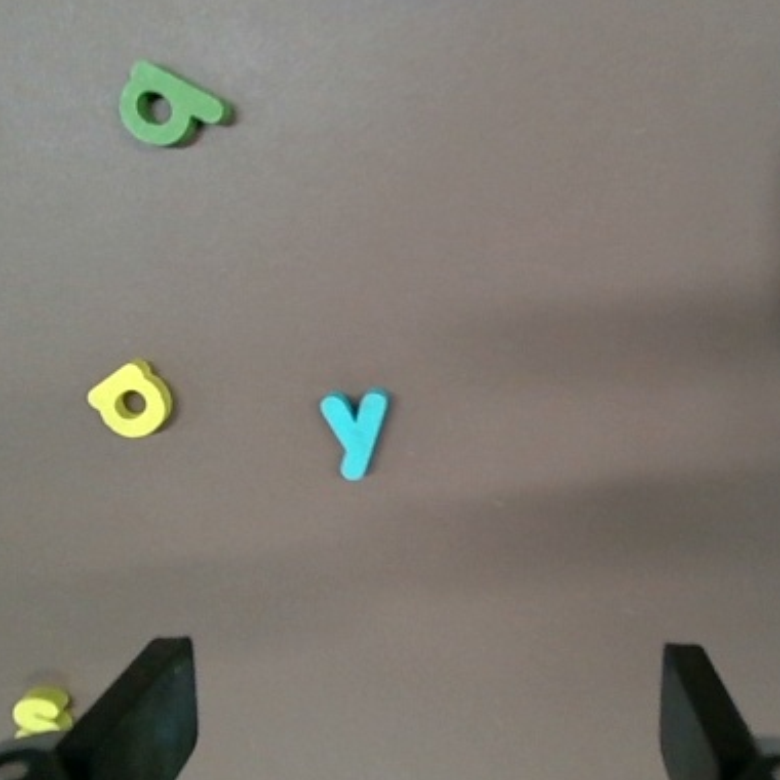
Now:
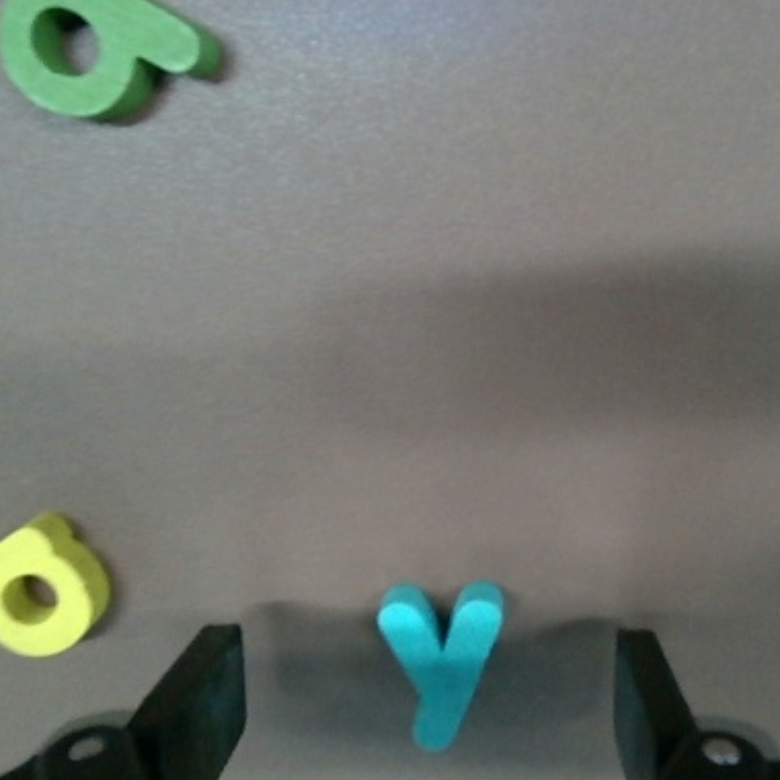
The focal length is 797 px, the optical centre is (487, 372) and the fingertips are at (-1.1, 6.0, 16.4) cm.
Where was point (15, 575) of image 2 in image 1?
[122, 391]
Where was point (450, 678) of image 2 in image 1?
[360, 440]
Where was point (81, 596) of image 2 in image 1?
[159, 402]
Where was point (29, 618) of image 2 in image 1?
[129, 415]
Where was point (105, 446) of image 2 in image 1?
[170, 321]
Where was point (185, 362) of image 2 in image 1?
[214, 273]
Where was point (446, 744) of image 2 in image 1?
[360, 476]
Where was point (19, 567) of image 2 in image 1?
[125, 386]
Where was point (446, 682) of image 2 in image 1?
[358, 442]
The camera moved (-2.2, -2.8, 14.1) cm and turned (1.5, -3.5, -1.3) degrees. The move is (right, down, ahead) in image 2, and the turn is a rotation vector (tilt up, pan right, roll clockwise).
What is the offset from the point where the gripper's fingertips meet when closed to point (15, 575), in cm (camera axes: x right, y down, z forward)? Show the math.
Same point in image 1: (122, 391)
Lens distortion: small
Without the rotation = (122, 391) rotated by (-1.5, 3.5, 1.3) degrees = (179, 404)
Parallax in y = 404 - 575 = -171 px
Pixels from centre = 404 - 372 = 32 px
Depth = (focal length * move down - pixels from centre * move ahead) / parallax = (797 * (-2.8) - 32 * 14.1) / (-171) = (-2231.6 - 451.2) / (-171) = -2682.8 / (-171) = 15.7 cm
Right of the camera = (x - centre x) * depth / focal length = (15 - 487) * 15.7 / 797 = -9.3 cm
Down from the camera = (y - centre y) * depth / focal length = (575 - 372) * 15.7 / 797 = 4.0 cm
From the fingertips = (right, down, depth) - fingertips = (-9.3, 4.0, 15.7) - (-1.1, 6.0, 16.4) = (-8.2, -2.0, -0.7) cm
Between the fingers? no
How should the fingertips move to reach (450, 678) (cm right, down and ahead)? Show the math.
Same point in image 1: (360, 440)
Lens distortion: small
Without the rotation = (360, 440) rotated by (-1.5, 3.5, 1.3) degrees = (408, 458)
Parallax in y = 458 - 678 = -220 px
Pixels from centre = 458 - 372 = 86 px
Depth = (focal length * move down - pixels from centre * move ahead) / parallax = (797 * (-2.8) - 86 * 14.1) / (-220) = (-2231.6 - 1212.6) / (-220) = -3444.2 / (-220) = 15.7 cm
Right of the camera = (x - centre x) * depth / focal length = (450 - 487) * 15.7 / 797 = -0.7 cm
Down from the camera = (y - centre y) * depth / focal length = (678 - 372) * 15.7 / 797 = 6.0 cm
From the fingertips = (right, down, depth) - fingertips = (-0.7, 6.0, 15.7) - (-1.1, 6.0, 16.4) = (0.4, 0.0, -0.7) cm
Between the fingers? yes
